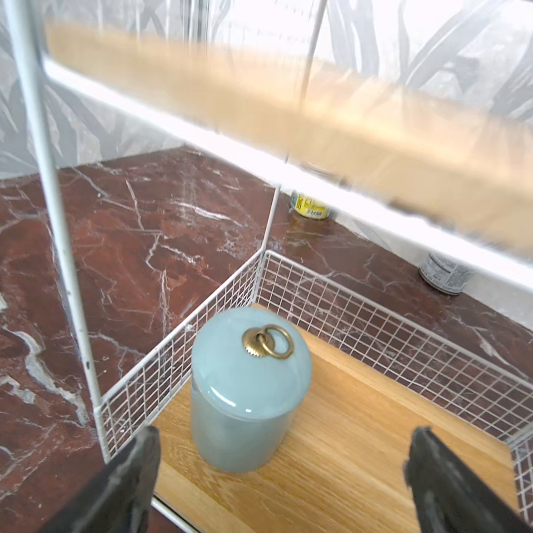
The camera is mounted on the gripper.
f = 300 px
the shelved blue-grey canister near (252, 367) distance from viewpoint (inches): 7
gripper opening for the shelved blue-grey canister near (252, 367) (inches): 3
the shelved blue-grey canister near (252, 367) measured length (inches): 4
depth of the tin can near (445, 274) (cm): 47
